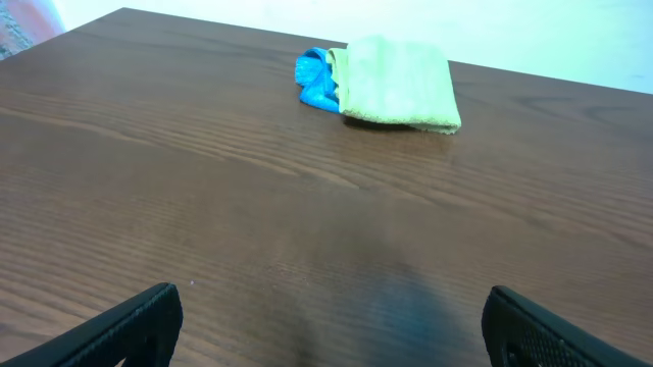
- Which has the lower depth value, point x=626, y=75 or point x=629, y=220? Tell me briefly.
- Point x=629, y=220.
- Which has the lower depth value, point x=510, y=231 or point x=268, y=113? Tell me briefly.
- Point x=510, y=231.
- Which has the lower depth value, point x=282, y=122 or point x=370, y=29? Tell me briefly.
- Point x=282, y=122.
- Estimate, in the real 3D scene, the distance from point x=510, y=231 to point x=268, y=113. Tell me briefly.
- Straight line: 29.4 centimetres.
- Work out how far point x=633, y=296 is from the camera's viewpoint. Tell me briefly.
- Its depth is about 26.1 centimetres.
